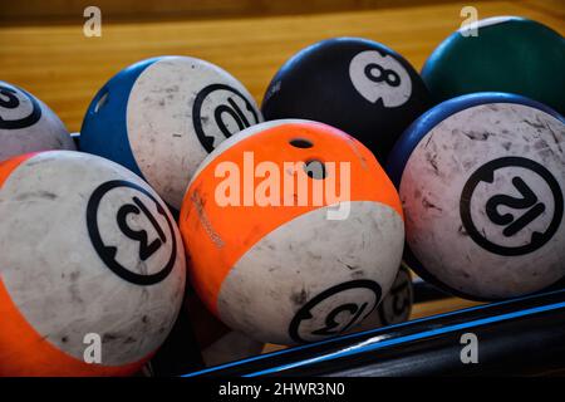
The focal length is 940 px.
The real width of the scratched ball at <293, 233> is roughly 21.3 centimetres.
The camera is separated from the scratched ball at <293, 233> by 87.7 centimetres.
